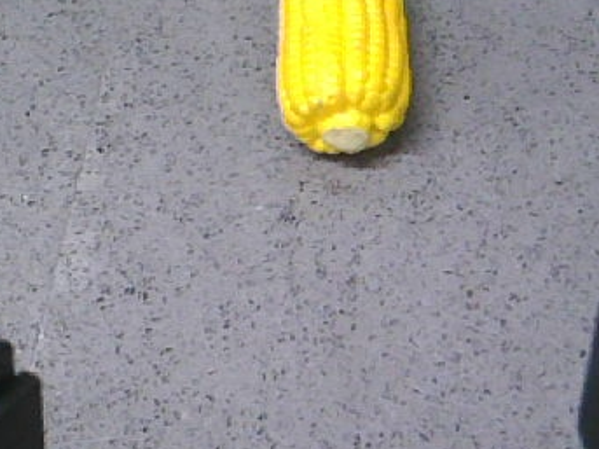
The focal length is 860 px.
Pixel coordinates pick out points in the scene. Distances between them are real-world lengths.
Between pixel x=25, y=362 and pixel x=82, y=292, the distance is 3.0cm.
The estimated depth of pixel x=82, y=292 from the camera is 31.1cm.
The range from the camera to pixel x=385, y=72 is 31.0cm.
In camera coordinates, pixel x=161, y=37 has a depth of 37.7cm.
In camera coordinates, pixel x=596, y=385 has a depth of 11.5cm.
Judging by eye, pixel x=559, y=166 is 33.3cm from the camera.
